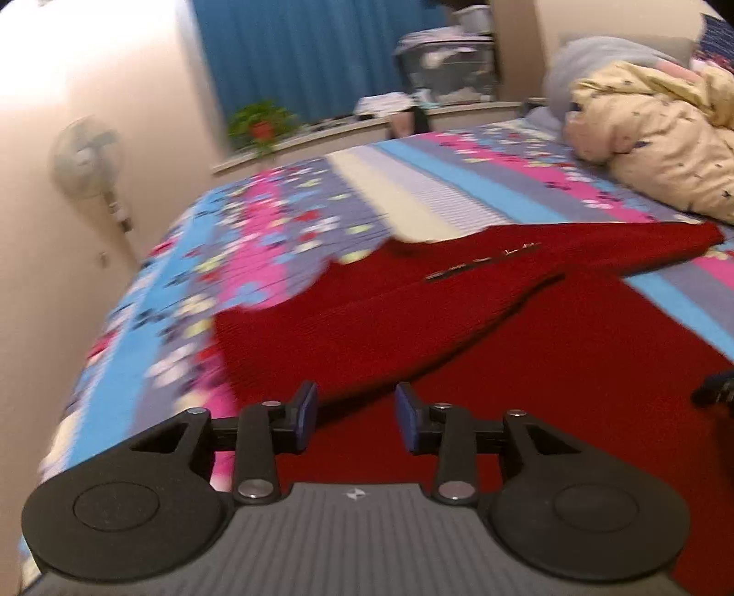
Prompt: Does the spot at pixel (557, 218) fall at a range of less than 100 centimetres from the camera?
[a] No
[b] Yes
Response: b

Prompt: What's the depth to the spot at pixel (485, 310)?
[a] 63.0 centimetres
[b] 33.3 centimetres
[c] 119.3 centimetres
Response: b

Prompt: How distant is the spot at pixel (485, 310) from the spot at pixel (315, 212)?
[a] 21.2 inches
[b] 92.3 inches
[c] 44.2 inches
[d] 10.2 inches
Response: a

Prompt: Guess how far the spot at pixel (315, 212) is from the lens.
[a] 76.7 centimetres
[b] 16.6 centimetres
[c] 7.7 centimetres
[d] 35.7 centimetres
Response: a

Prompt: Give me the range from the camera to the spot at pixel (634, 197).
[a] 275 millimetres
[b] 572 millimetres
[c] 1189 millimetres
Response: b

